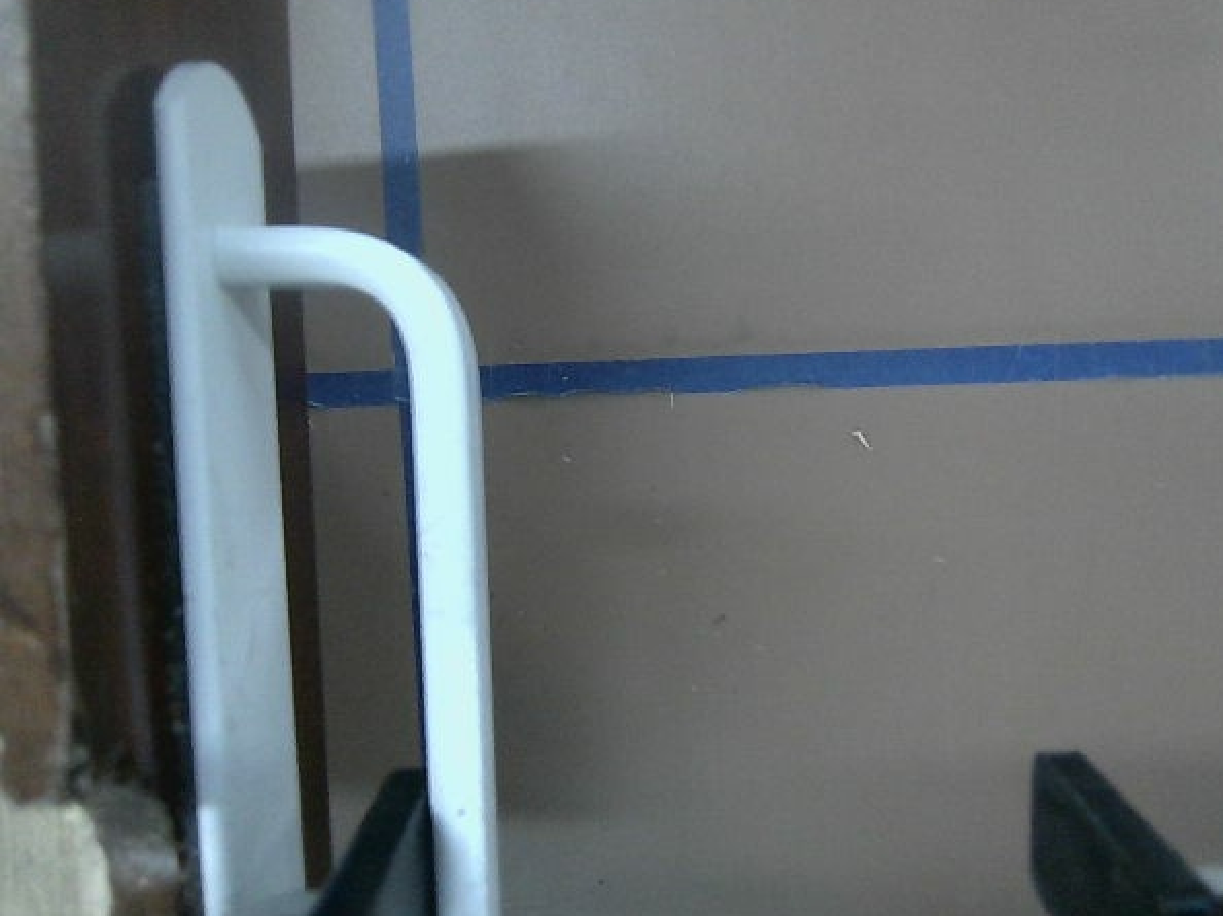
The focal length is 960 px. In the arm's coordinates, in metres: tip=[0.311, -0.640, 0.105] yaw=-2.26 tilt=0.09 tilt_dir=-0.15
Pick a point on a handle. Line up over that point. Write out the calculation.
Handle: at (458, 618)
Where the gripper would land: (729, 634)
Gap right in the image: about -0.036 m
Gap up in the image: about 0.035 m
Image right, in the arm's axes = (cos(yaw), sin(yaw)) = (cos(-2.26), sin(-2.26)) = (-0.636, -0.772)
Image up, in the arm's axes = (-sin(yaw), cos(yaw)) = (0.772, -0.636)
Move = gap right * image right + gap up * image up = -0.036 * (-0.636, -0.772) + 0.035 * (0.772, -0.636) = (0.050, 0.006) m
Target = tip + move = (0.311, -0.640) + (0.050, 0.006) = (0.361, -0.634) m
Distance to move = sqrt(0.050^2 + 0.006^2) = 0.050 m
Lined up before the move (within 0.02 m)? 0.050 >= 0.02, so no
